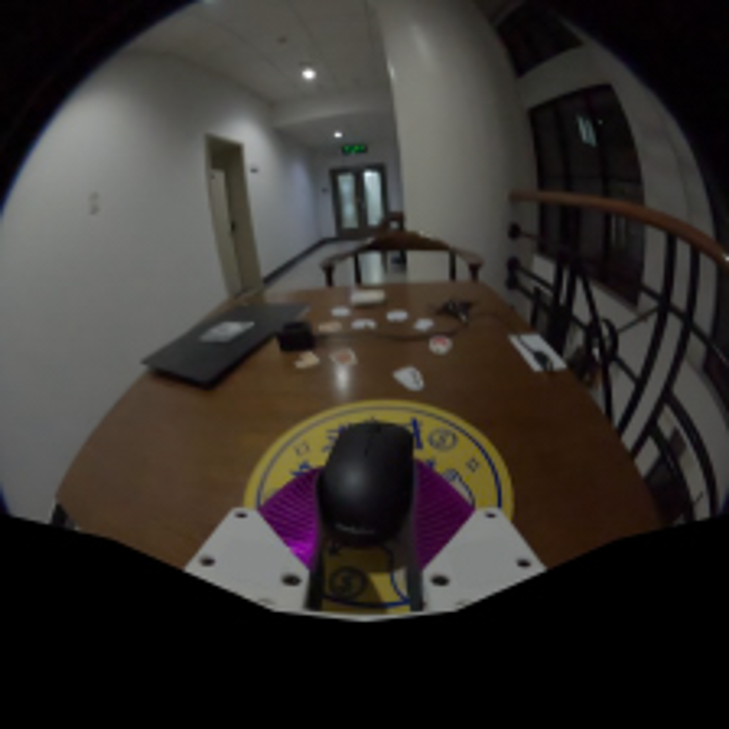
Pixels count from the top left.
<question>which one closer to camera, the spot at 219,170 or the round yellow mat at 278,473?</question>
<answer>the round yellow mat at 278,473</answer>
<question>Is it the dark laptop at 203,346 or the brown oval wooden table at 196,424 that's closer to the camera?</question>
<answer>the brown oval wooden table</answer>
<question>Camera-to-spot at 161,229 range (metres)?</question>
<answer>1.66 meters</answer>
<question>Range to the spot at 164,206 (metres)?</question>
<answer>1.62 meters</answer>
